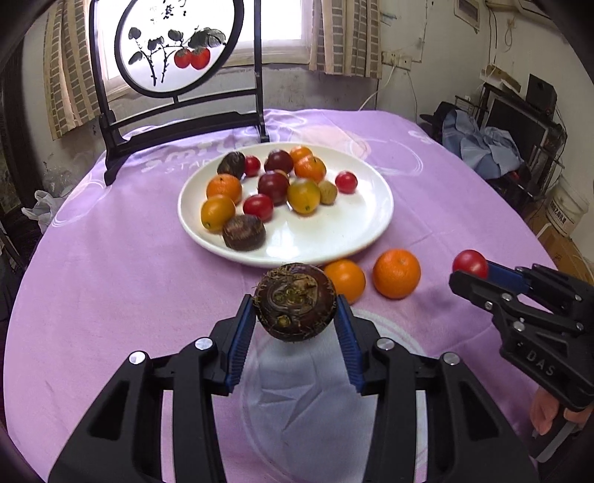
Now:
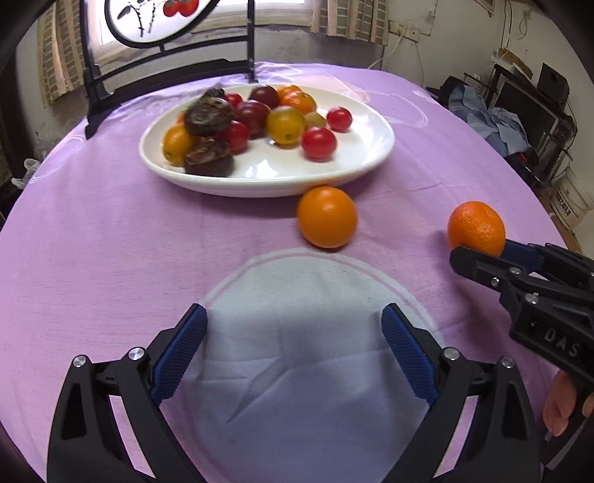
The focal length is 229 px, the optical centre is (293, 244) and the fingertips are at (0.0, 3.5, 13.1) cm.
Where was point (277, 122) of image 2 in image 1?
[298, 195]
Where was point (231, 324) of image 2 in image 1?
[278, 363]
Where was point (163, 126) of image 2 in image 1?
[193, 190]
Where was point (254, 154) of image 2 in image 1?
[278, 222]
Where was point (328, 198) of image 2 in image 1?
[344, 270]
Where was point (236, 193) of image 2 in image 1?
[271, 265]
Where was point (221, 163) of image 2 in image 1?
[257, 237]
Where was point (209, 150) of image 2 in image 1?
[246, 225]
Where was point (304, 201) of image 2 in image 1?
[326, 272]
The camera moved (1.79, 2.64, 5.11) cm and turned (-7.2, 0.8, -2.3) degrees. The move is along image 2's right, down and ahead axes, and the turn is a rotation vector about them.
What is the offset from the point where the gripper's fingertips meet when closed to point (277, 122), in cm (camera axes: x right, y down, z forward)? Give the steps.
Match in image 1: (298, 195)
Lens distortion: too large to triangulate
Depth ≈ 18.5 cm
Right of the camera ≈ -1.4 cm
Down from the camera ≈ -11.0 cm
From the fingertips = (right, down, depth) − fingertips = (-1.4, -11.0, 18.5) − (0.0, 3.5, 13.1) = (-1.4, -14.5, 5.4) cm
Between the fingers? no
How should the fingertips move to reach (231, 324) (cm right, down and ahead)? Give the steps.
Match in image 1: (278, 363)
Lens distortion: significant, but it mostly cancels in the depth
Corrected for the turn = (278, 363) rotated by (7.2, -0.8, 2.3) degrees = (272, 328)
Shift in x = 272 − 231 = 41 px
Pixels from centre = 272 − 293 = -21 px
Depth = (focal length × move right − pixels from centre × move ahead) / shift = (229 × 1.79 − (-21) × 5.11) / 41 = (409.91 − (-107.31)) / 41 = 517.22 / 41 = 12.6 cm
Right of the camera ≈ -3.7 cm
Down from the camera ≈ 4.7 cm
From the fingertips = (right, down, depth) − fingertips = (-3.7, 4.7, 12.6) − (0.0, 3.5, 13.1) = (-3.7, 1.2, -0.5) cm
Between the fingers? maybe
